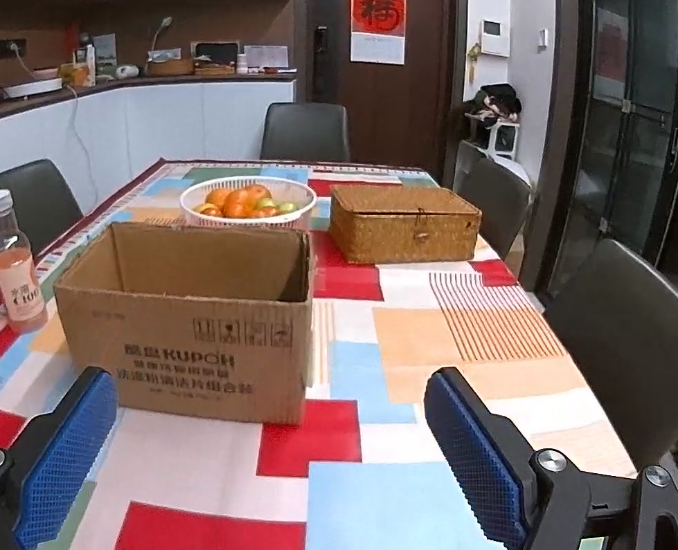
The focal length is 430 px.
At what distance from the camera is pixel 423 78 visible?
7.926ft

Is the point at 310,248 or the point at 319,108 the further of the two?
the point at 319,108

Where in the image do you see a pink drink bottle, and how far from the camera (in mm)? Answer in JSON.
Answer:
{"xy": [14, 275], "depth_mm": 430}

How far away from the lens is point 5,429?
0.324m

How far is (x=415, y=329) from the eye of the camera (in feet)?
1.888

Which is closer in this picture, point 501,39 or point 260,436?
point 260,436

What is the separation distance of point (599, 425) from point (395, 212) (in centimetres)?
45.6

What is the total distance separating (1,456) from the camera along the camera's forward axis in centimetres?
6.1

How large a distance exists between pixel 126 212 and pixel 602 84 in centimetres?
191.0

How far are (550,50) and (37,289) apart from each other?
87.08 inches

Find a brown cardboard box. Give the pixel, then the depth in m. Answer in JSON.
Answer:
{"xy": [189, 319], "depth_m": 0.333}

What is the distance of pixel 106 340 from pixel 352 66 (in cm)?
242.1

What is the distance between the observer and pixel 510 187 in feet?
3.015

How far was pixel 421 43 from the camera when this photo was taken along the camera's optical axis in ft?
7.578

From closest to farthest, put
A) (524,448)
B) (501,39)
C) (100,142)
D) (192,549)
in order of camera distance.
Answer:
(524,448) < (192,549) < (100,142) < (501,39)

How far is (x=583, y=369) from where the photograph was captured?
600 mm

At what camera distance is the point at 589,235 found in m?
1.732

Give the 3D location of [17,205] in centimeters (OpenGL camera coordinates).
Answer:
(-78.9, 16.5, -83.0)

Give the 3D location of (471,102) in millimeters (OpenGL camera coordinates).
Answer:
(797, 977, -2257)
